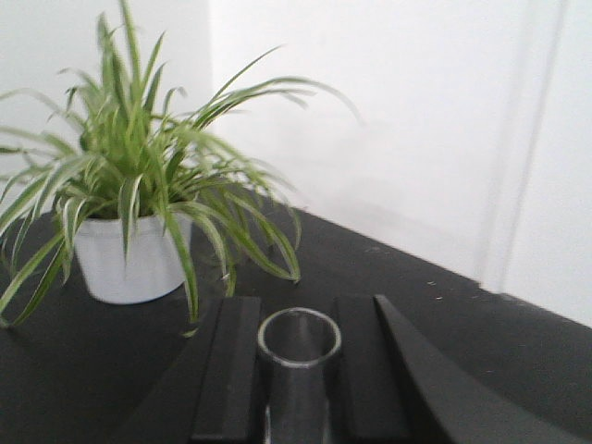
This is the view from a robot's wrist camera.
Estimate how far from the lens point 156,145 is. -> 0.519m
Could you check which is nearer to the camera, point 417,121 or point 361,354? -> point 361,354
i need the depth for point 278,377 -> 0.092m
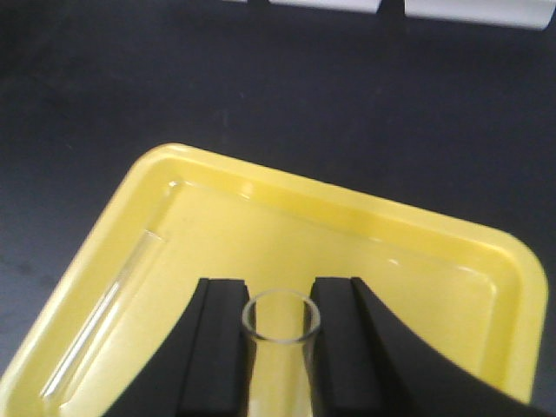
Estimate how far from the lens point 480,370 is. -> 0.278m
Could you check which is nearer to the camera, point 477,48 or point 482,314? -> point 482,314
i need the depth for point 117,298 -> 0.368m
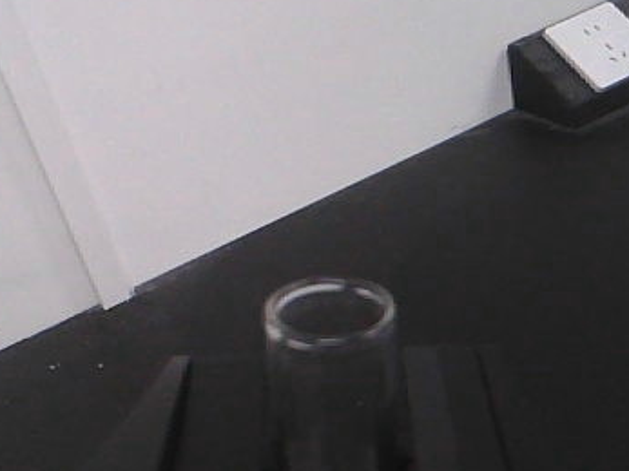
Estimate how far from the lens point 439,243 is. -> 0.711m
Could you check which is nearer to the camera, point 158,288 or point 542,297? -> point 542,297
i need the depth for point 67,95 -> 0.679m
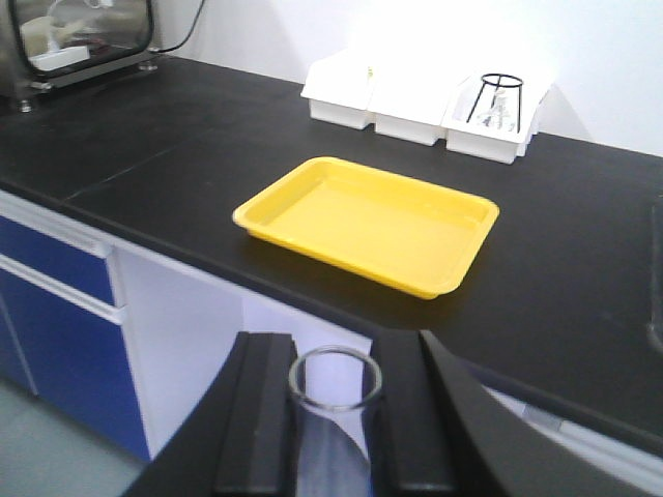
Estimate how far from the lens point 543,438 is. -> 0.077m
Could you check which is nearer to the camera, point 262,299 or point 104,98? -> point 262,299
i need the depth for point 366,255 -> 0.707m
